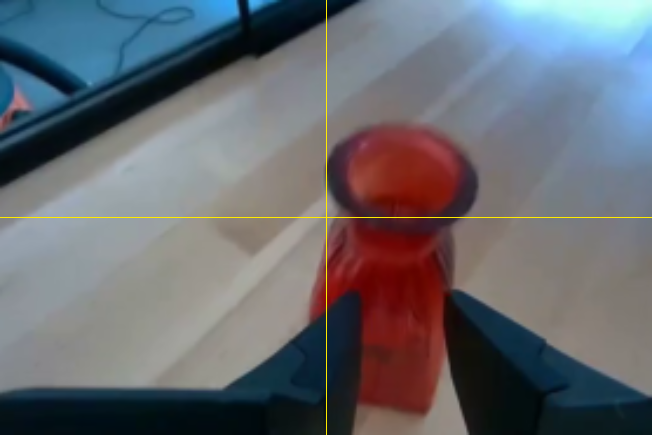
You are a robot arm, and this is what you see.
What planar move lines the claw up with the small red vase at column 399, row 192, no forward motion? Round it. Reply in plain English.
Just 0 cm left and 3 cm up.

